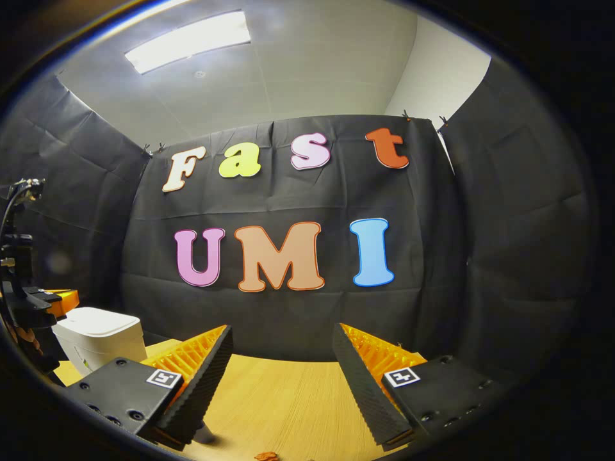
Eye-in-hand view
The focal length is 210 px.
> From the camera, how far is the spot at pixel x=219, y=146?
1040mm
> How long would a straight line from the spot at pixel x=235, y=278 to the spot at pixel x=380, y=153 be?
901mm
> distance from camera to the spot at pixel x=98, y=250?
675mm
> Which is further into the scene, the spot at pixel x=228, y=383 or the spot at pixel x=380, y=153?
The spot at pixel x=380, y=153
